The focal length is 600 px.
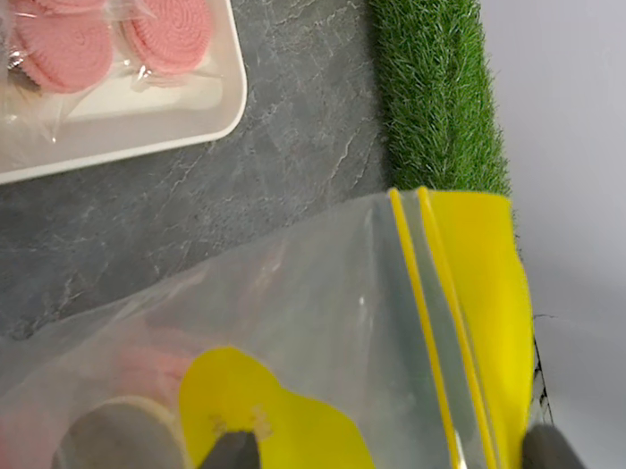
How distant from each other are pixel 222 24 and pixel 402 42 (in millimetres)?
183

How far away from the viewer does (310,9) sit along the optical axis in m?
0.39

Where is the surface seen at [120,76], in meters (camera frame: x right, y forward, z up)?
(-0.080, 0.257, 0.064)

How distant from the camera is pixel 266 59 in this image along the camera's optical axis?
0.35 metres

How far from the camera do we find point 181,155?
0.30 meters

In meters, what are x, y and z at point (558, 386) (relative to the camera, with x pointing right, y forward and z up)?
(0.287, 0.712, -0.161)

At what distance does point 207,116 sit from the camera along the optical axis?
0.958ft

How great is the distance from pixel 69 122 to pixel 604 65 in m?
0.54

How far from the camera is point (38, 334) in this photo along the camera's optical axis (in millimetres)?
237

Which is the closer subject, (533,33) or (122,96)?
(122,96)

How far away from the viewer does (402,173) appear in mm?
446

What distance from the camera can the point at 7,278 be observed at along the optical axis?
9.07 inches

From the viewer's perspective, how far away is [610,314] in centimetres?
65.4

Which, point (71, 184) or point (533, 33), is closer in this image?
point (71, 184)

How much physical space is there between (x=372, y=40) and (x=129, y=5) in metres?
0.25

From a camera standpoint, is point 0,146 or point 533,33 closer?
point 0,146

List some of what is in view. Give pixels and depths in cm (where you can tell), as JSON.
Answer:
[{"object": "clear ziploc bag", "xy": [302, 298]}, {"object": "green grass mat", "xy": [437, 75], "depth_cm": 42.4}]
